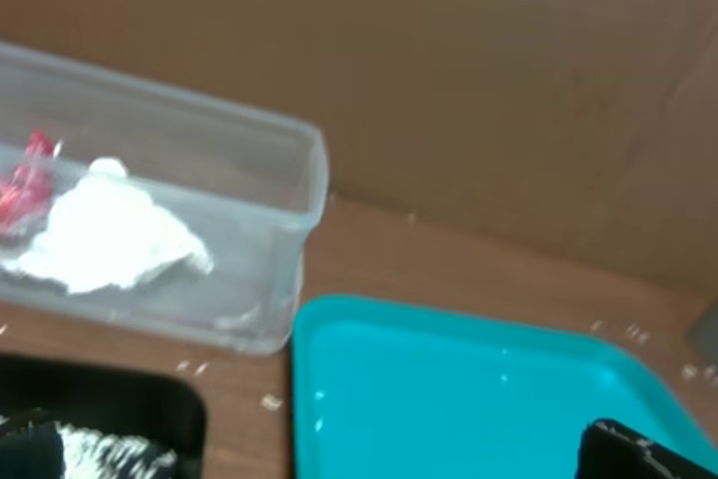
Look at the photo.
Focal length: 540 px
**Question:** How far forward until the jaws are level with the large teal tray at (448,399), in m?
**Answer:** 0.217 m

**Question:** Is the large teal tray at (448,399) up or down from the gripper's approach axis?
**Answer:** Down

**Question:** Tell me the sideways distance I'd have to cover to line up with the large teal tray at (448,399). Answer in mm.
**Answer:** Right 87 mm

